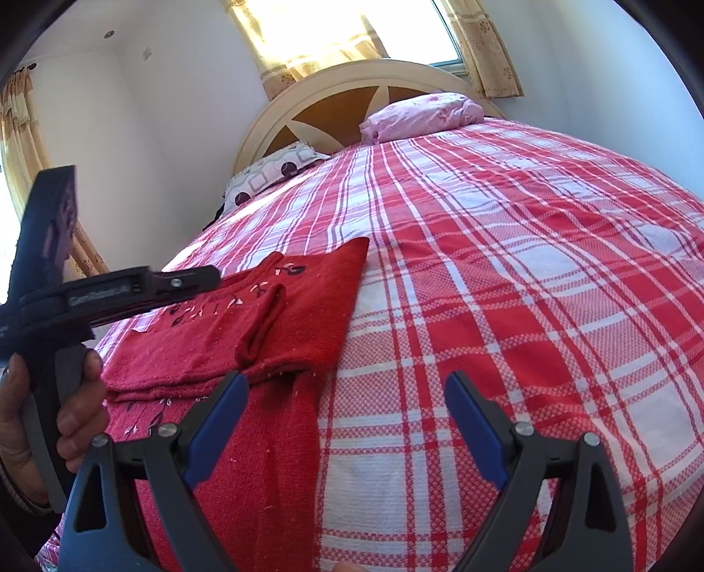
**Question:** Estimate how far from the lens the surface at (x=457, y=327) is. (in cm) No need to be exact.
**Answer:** Approximately 16 cm.

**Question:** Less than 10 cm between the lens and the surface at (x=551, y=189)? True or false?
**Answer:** false

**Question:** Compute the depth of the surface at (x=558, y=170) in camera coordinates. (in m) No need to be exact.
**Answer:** Approximately 0.28 m.

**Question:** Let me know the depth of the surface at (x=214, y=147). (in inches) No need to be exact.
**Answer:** That's 59 in.

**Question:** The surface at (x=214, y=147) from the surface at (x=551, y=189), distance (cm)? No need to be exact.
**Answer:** Roughly 196 cm.

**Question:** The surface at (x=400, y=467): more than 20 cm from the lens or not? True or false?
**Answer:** false

